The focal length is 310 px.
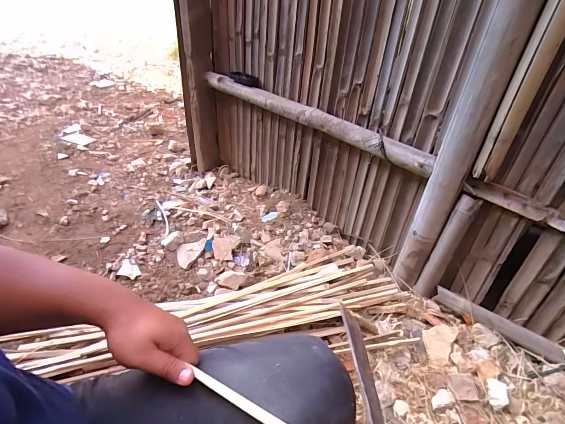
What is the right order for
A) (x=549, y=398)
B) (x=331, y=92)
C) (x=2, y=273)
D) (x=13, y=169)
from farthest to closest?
(x=13, y=169) → (x=331, y=92) → (x=549, y=398) → (x=2, y=273)

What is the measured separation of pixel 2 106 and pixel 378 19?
7.289ft

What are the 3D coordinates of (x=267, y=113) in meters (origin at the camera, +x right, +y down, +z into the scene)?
(-0.050, -0.338, 1.068)

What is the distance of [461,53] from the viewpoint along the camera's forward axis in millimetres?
707

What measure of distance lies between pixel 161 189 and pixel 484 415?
1.252m

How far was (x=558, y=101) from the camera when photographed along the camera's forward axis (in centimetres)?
61.5

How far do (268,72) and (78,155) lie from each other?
1.022 metres

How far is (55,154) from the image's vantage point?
146.0cm

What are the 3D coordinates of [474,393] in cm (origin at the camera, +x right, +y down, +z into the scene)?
(42.2, 40.0, 68.6)

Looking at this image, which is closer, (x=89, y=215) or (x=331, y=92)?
(x=331, y=92)

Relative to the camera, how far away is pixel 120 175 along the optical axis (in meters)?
1.392

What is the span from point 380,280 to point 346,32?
27.62 inches

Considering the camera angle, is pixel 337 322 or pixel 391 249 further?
pixel 391 249

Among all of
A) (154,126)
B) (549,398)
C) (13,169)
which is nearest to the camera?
(549,398)

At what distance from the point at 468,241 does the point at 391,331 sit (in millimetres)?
314

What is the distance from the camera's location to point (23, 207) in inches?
46.42

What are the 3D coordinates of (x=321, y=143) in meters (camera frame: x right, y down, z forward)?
(0.126, -0.221, 1.010)

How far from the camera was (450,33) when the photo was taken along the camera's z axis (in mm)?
708

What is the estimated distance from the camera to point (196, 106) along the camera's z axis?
125.6 centimetres

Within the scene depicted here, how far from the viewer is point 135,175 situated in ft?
4.552

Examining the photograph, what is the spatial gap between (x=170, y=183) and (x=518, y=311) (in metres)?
1.281

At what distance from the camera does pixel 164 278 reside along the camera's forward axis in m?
0.964

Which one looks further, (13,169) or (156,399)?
(13,169)
